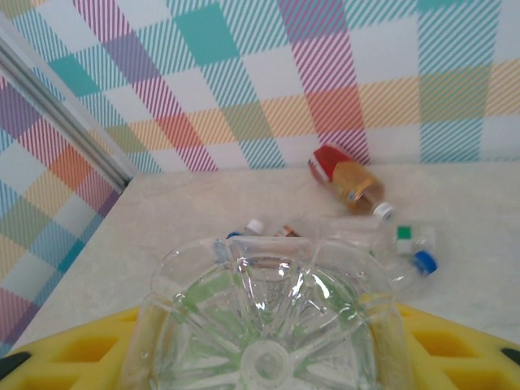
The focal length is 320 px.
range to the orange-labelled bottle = 49.5 cm
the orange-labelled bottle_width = 6.3 cm
